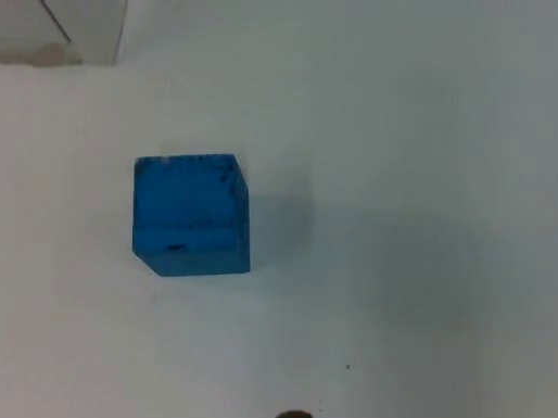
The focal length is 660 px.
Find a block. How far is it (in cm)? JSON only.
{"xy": [191, 213], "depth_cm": 32.5}
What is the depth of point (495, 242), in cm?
37.1
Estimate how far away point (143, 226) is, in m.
0.323
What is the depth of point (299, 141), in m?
0.388
